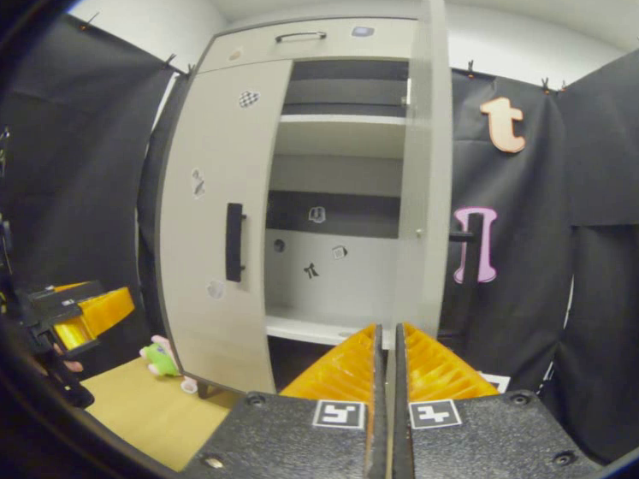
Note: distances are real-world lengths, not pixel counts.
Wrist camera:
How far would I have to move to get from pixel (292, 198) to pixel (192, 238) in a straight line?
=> 31.4 cm
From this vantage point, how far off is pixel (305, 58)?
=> 43.3 cm
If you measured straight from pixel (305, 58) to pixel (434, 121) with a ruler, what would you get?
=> 42.4 cm
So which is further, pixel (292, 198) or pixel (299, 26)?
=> pixel (292, 198)
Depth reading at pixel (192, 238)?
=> 49.2 cm
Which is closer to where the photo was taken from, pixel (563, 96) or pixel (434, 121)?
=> pixel (434, 121)
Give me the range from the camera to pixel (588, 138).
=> 58.2 cm
